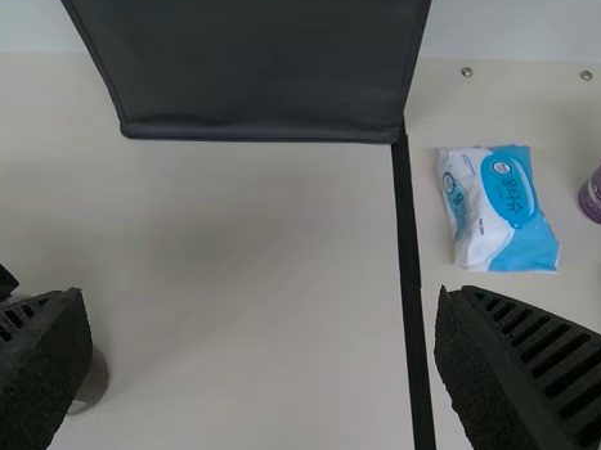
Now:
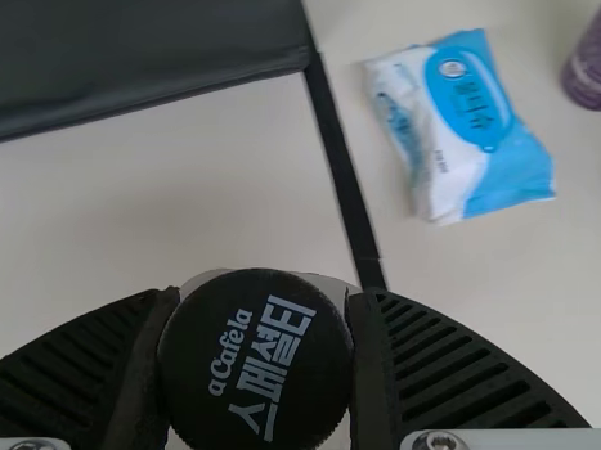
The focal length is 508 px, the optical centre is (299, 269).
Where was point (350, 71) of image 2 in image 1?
[426, 153]
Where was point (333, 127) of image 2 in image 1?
[405, 189]
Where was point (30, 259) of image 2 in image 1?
[165, 226]
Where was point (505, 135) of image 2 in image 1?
[529, 220]
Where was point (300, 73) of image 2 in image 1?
[389, 146]
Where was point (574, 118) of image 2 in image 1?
[581, 225]
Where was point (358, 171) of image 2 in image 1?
[417, 223]
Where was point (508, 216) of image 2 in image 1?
[520, 281]
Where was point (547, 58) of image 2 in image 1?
[570, 178]
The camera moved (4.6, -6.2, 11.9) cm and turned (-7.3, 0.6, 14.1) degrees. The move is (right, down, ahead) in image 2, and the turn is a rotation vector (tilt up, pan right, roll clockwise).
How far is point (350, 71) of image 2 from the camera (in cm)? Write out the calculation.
Same point in image 1: (426, 153)
Lens distortion: small
Corrected for the turn = (426, 153) rotated by (7.3, -0.6, -14.1) degrees = (384, 55)
Shift in x = 384 - 350 = 34 px
Pixels from centre = 384 - 299 = 85 px
Depth = (focal length · move right - pixels from centre · move ahead) / shift = (508 · 4.6 - 85 · 11.9) / 34 = (2336.8 - 1011.5) / 34 = 1325.3 / 34 = 39.0 cm
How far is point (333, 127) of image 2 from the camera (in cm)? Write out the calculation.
Same point in image 1: (405, 189)
Lens distortion: small
Corrected for the turn = (405, 189) rotated by (7.3, -0.6, -14.1) degrees = (371, 98)
Shift in x = 371 - 333 = 38 px
Pixels from centre = 371 - 299 = 72 px
Depth = (focal length · move right - pixels from centre · move ahead) / shift = (508 · 4.6 - 72 · 11.9) / 38 = (2336.8 - 856.8) / 38 = 1480 / 38 = 38.9 cm
